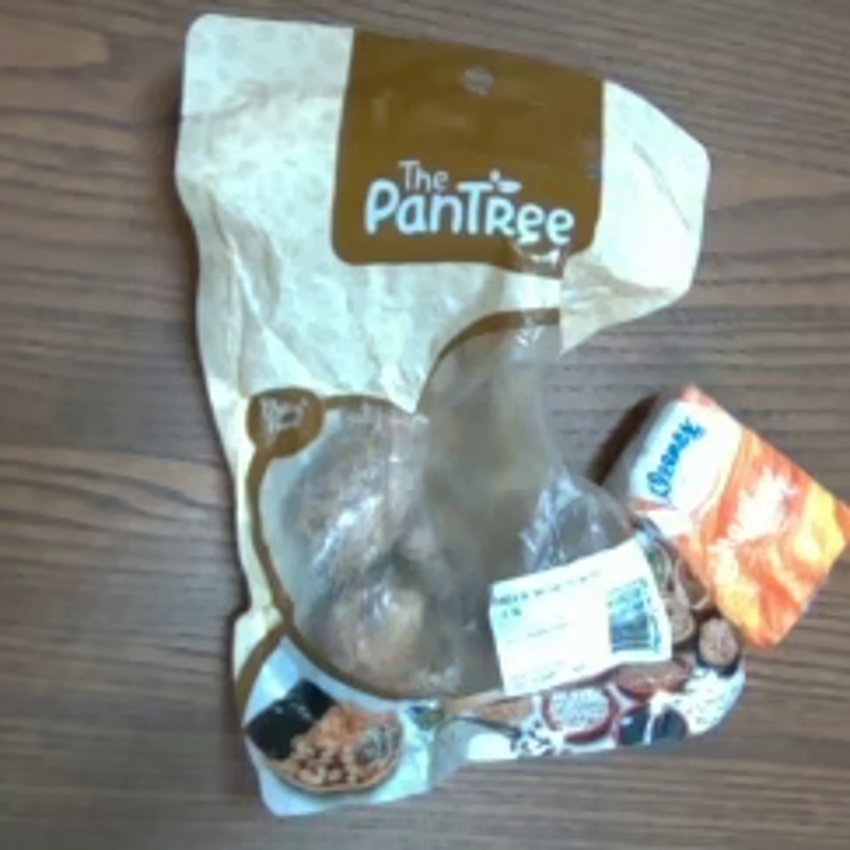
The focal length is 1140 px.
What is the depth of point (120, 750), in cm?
33.0
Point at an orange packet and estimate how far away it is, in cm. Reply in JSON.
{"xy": [757, 526], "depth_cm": 35.0}
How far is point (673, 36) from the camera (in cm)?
37.6
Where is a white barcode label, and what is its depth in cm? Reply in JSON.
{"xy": [578, 613], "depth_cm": 30.8}
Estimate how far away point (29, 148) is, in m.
0.324
